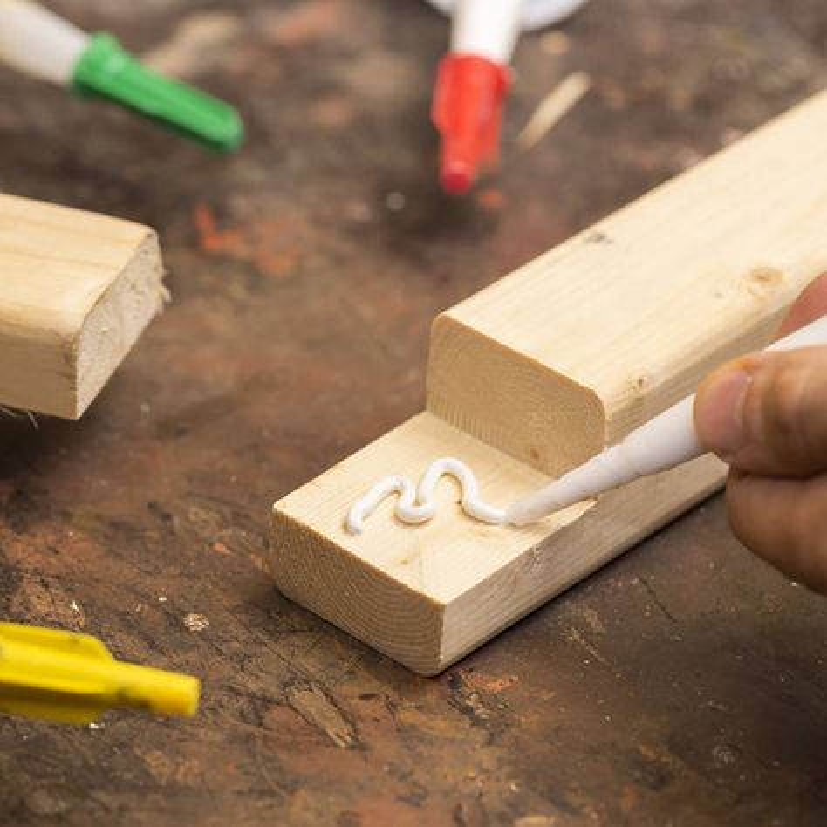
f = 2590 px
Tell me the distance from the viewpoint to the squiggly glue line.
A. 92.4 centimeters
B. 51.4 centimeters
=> B
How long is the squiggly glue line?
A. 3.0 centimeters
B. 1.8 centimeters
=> A
